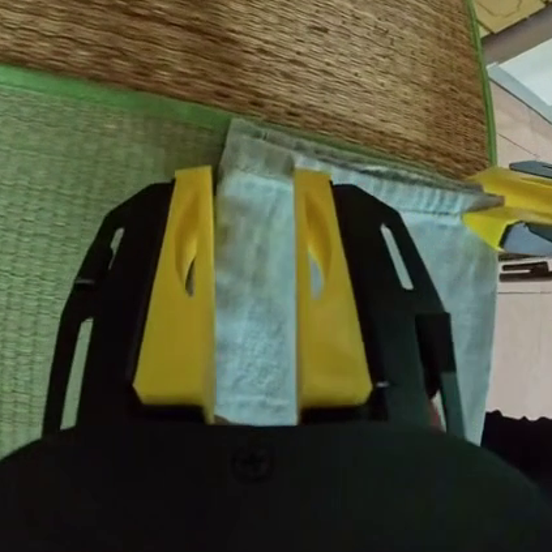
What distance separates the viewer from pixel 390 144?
18.6 cm

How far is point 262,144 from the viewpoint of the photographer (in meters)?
0.149

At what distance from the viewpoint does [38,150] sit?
113mm

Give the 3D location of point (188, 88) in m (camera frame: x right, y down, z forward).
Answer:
(-0.037, -0.078, 0.138)

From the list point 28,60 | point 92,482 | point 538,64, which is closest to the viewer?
point 92,482

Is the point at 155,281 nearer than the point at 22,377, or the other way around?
the point at 155,281

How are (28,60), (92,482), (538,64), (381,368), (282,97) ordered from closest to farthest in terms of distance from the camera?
1. (92,482)
2. (381,368)
3. (28,60)
4. (282,97)
5. (538,64)

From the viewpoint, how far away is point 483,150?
0.725 feet

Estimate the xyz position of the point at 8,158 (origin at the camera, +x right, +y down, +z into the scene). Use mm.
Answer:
(-98, -38, 108)

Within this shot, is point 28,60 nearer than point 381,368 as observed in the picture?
No

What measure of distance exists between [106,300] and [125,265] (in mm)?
11

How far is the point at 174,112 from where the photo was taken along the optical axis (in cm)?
13.5

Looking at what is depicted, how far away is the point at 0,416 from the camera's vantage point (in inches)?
4.39

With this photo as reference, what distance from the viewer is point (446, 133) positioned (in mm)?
206

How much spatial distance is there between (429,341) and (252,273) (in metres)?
0.091

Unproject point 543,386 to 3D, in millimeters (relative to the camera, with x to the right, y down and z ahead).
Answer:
(964, 455, 1145)

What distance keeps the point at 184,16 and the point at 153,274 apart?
0.415ft

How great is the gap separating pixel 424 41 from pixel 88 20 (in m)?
0.207

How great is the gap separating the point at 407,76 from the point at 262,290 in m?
0.155

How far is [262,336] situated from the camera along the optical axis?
0.153 metres

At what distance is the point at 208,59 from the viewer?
0.463 feet

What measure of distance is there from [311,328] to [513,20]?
3.790 ft

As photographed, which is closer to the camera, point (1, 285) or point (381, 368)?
point (381, 368)
